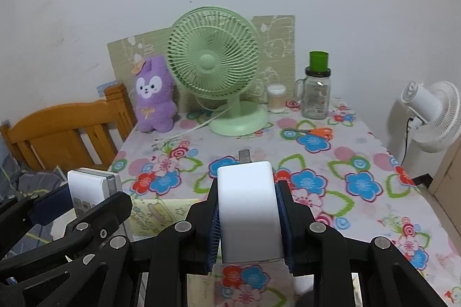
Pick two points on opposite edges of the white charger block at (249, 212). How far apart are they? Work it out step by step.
Physical size ≈ 2.5 cm
Opposite edges: (219, 216), (278, 210)
Apparent size = √((278 - 219)² + (216 - 210)²) = 59 px
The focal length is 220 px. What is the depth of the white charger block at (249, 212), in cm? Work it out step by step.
Depth = focal length × physical size / apparent size = 220 × 2.5 / 59 = 9.3 cm
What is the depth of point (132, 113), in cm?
66.0
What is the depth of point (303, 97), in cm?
58.3
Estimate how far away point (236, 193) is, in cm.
9.2
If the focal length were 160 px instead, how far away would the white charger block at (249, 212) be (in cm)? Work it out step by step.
Depth = focal length × physical size / apparent size = 160 × 2.5 / 59 = 6.8 cm
